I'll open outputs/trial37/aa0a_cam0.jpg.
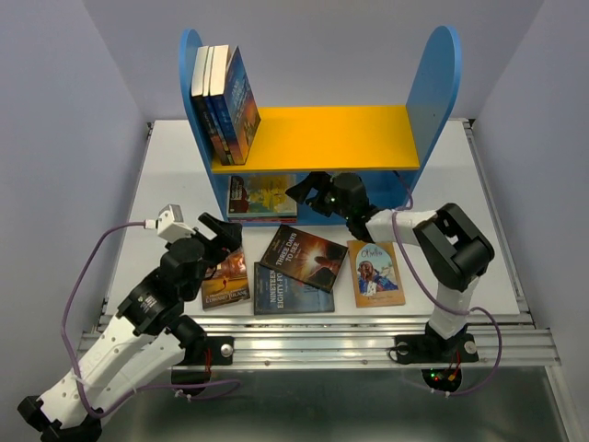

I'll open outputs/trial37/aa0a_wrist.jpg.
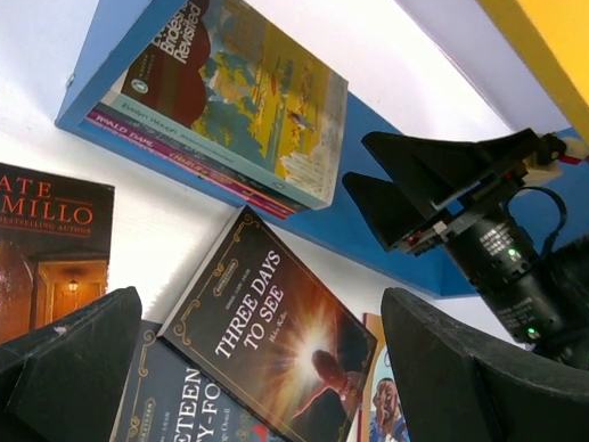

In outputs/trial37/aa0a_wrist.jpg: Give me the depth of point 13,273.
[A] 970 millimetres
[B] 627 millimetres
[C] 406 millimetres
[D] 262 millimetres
[D] 262 millimetres
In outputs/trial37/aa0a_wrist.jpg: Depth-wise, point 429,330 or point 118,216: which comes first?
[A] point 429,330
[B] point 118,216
[A] point 429,330
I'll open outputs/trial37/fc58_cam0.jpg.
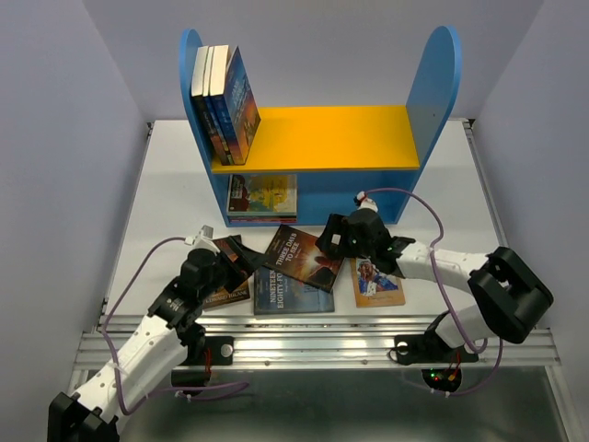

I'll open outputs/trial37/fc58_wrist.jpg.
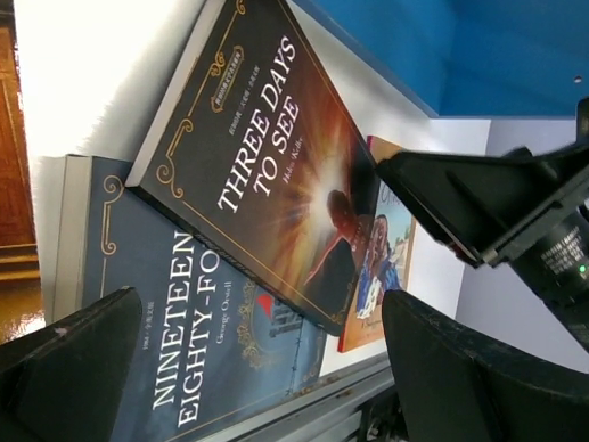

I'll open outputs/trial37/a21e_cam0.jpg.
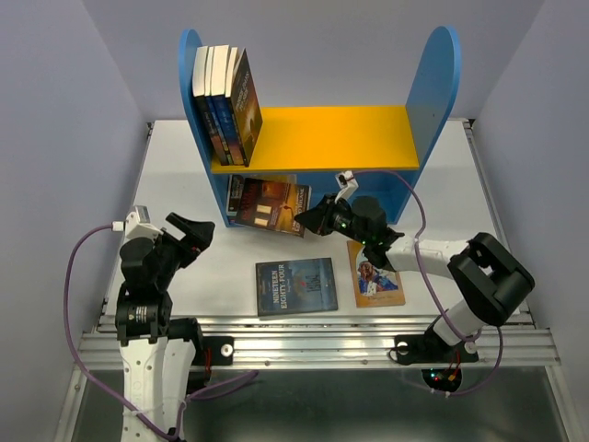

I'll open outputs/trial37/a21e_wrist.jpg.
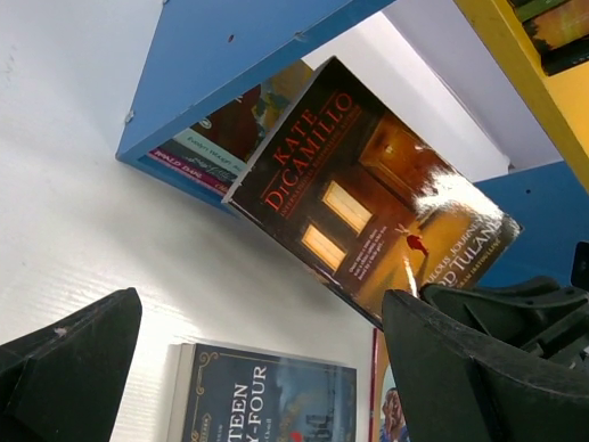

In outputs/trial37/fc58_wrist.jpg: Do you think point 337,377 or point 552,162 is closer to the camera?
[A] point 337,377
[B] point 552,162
[B] point 552,162
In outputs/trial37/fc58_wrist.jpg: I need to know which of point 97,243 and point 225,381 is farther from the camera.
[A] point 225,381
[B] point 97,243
[A] point 225,381
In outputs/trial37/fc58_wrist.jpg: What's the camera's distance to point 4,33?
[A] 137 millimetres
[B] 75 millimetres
[A] 137 millimetres
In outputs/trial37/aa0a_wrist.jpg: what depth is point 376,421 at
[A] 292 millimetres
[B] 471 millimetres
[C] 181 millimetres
[B] 471 millimetres
